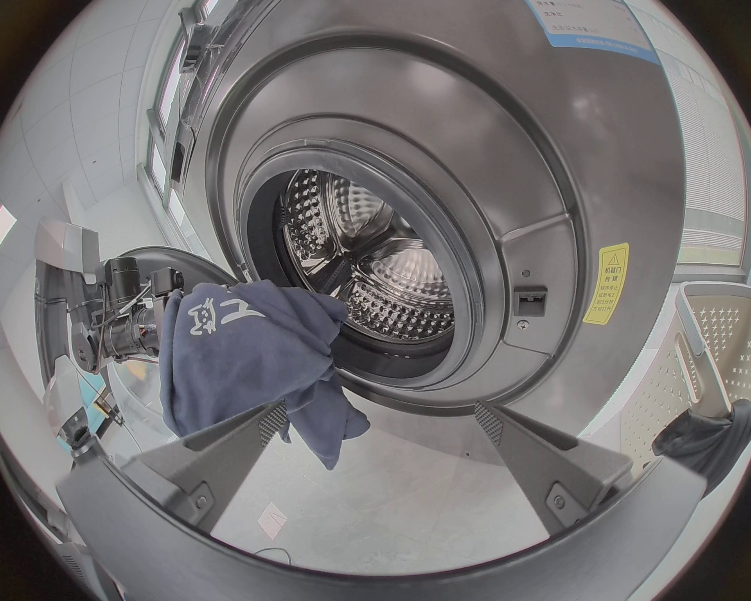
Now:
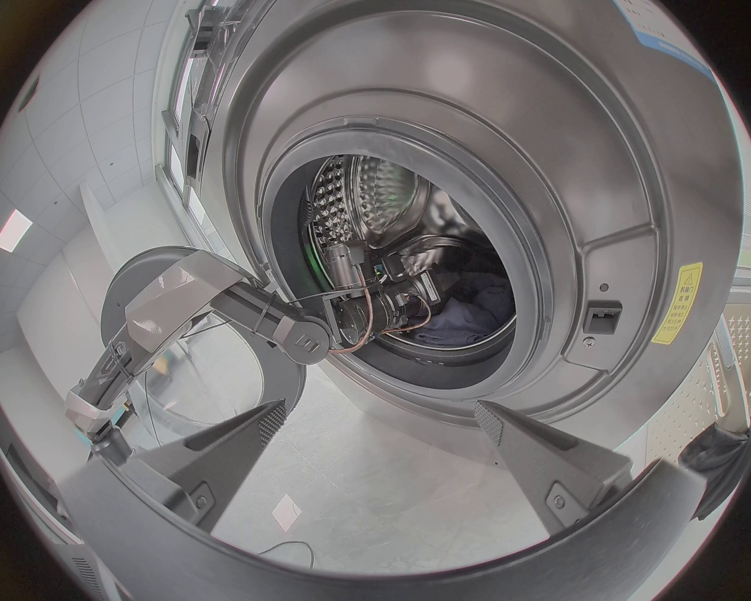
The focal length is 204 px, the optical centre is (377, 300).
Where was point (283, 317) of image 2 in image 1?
moved
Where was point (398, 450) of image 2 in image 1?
[375, 446]
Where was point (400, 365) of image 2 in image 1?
[368, 359]
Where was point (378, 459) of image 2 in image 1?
[355, 455]
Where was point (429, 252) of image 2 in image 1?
[401, 254]
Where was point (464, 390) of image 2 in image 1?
[421, 378]
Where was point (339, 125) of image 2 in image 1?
[300, 145]
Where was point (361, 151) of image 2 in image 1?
[318, 167]
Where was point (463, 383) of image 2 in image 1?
[421, 372]
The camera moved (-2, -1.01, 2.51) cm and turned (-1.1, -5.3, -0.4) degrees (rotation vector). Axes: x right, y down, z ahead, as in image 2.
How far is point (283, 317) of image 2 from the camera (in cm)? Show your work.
Same point in image 1: it moved, so can't triangulate
Estimated depth ≈ 20.2 cm
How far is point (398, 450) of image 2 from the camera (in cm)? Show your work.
Same point in image 1: (375, 446)
Lens distortion: too large to triangulate
Estimated depth ≈ 46.7 cm
